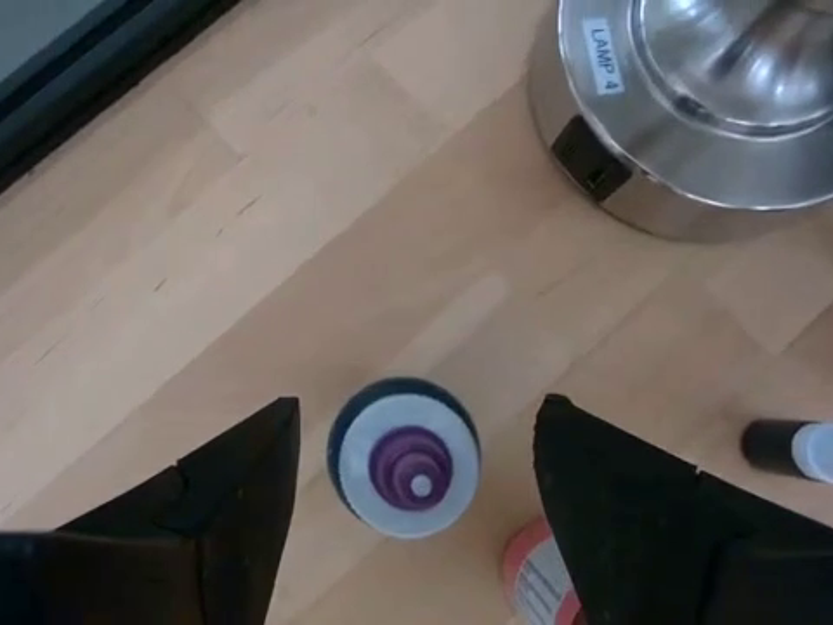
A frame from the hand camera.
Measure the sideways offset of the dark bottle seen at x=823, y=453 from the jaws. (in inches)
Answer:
4.9 inches to the right or so.
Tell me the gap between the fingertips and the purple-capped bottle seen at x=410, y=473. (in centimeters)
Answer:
1.1 centimeters, roughly.
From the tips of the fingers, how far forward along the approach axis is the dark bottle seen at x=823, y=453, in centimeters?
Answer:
4.5 centimeters in the pointing direction.
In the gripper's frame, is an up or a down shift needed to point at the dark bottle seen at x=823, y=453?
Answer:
Move down.
